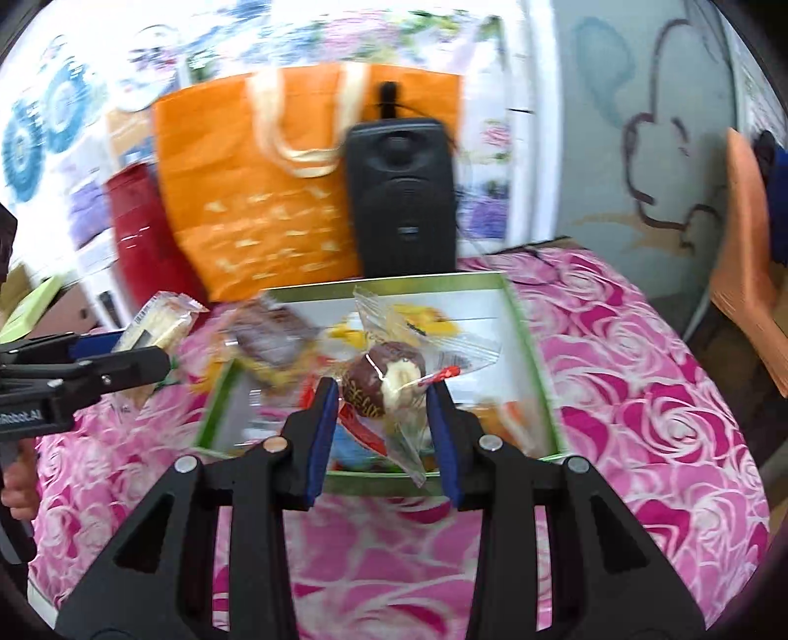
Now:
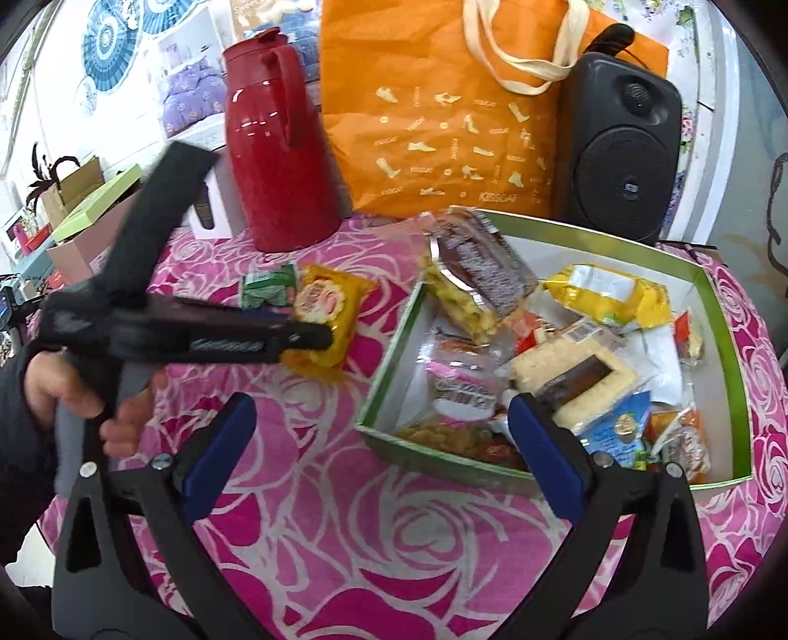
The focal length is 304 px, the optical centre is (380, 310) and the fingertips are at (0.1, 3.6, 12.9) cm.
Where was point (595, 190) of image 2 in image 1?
[377, 242]
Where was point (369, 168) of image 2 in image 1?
[215, 267]
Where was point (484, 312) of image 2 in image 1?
[266, 370]
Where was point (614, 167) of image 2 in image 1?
[386, 219]
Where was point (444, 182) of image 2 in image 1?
[272, 265]
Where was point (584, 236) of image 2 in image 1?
[363, 285]
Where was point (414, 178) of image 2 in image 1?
[247, 268]
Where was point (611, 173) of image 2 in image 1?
[386, 224]
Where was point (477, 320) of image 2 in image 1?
[267, 376]
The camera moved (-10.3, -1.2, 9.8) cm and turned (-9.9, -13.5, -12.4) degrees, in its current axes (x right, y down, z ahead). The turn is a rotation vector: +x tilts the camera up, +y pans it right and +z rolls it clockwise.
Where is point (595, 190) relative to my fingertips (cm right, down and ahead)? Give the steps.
Same point in image 1: (377, 242)
Lens distortion: too large to triangulate
Depth ≈ 20.8 cm
Right of the camera ≈ 19.5 cm
Down from the camera ≈ -10.8 cm
From the fingertips = (right, down, depth) − fingertips = (19.5, -10.8, 20.8) − (0.1, 3.6, 12.9) = (19.4, -14.4, 7.9) cm
Between the fingers? no
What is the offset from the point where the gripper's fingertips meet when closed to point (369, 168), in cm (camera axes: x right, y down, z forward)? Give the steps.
Same point in image 1: (215, 267)
Lens distortion: too large to triangulate
Depth ≈ 30.5 cm
Right of the camera ≈ -1.1 cm
Down from the camera ≈ -15.4 cm
From the fingertips = (right, down, depth) − fingertips = (-1.1, -15.4, 30.5) − (0.1, 3.6, 12.9) = (-1.2, -19.0, 17.6) cm
Between the fingers? no
